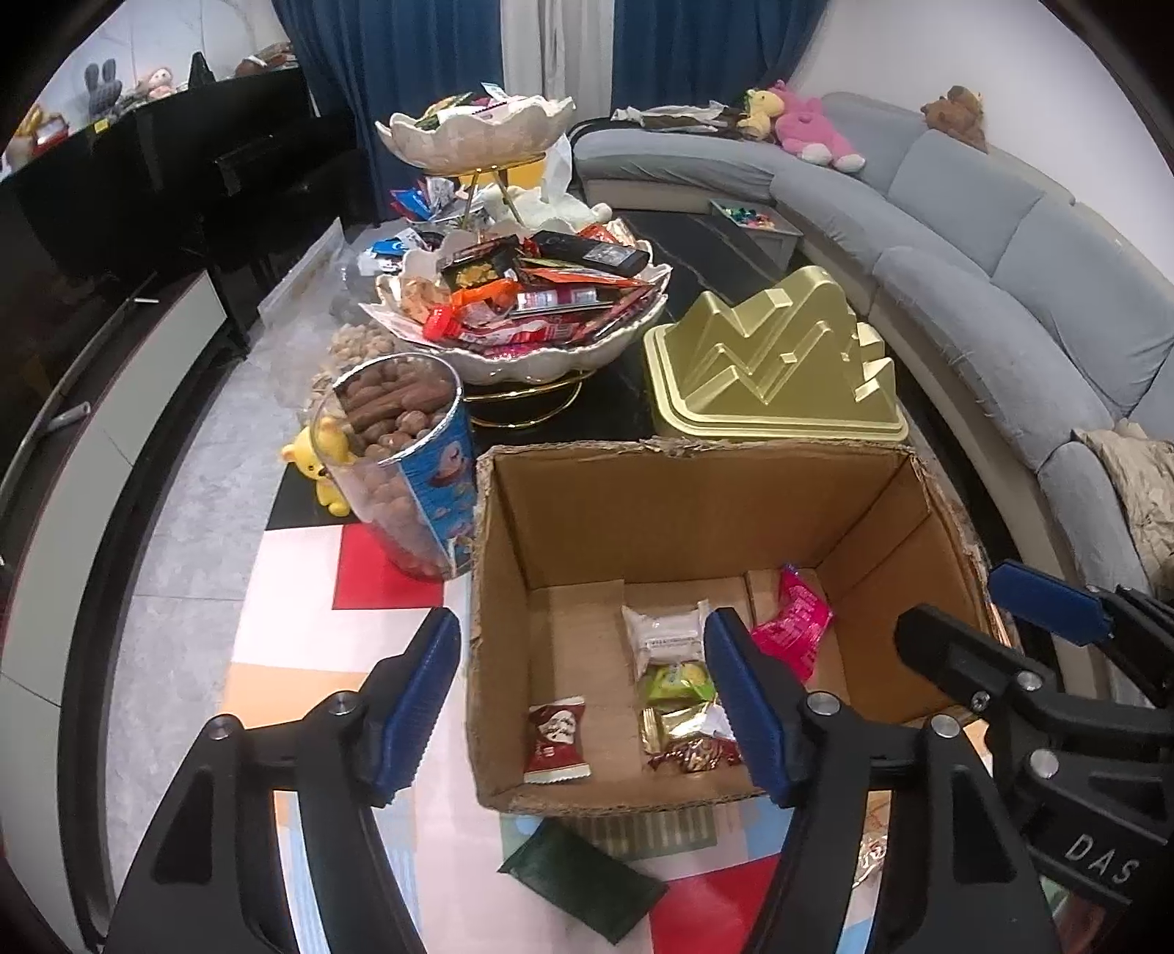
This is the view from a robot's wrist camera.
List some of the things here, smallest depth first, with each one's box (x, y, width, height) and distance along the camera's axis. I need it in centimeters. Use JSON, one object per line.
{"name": "red candy packet", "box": [523, 696, 68, 88], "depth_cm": 21.6}
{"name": "pink candy wrapper", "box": [751, 565, 82, 118], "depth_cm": 25.5}
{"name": "cardboard box", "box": [467, 440, 524, 375], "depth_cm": 25.6}
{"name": "gold plastic box", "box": [643, 266, 265, 176], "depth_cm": 26.1}
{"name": "green candy packet", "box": [640, 660, 77, 44], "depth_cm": 26.5}
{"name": "white candy packet", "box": [622, 600, 88, 80], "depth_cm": 26.8}
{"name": "clear plastic jar", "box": [310, 353, 165, 226], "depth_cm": 29.7}
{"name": "yellow toy figurine", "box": [281, 417, 73, 100], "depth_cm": 31.4}

